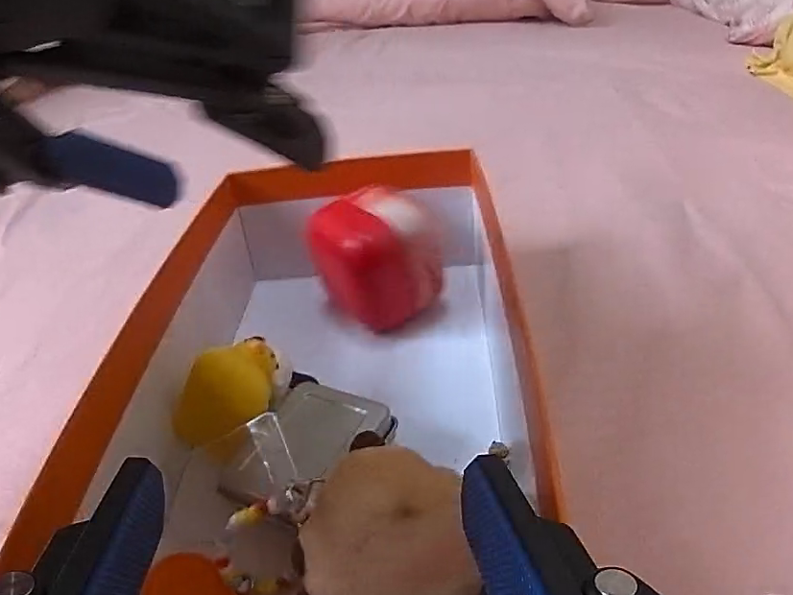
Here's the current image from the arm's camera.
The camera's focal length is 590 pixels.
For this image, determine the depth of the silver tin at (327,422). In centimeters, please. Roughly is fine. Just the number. 20
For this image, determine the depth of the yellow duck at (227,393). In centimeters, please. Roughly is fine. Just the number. 20
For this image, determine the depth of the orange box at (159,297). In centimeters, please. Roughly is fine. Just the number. 22
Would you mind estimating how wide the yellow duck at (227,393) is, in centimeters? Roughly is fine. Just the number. 3
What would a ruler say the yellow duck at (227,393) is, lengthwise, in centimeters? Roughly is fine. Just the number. 5
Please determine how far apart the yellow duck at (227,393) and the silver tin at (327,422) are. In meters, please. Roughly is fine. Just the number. 0.04
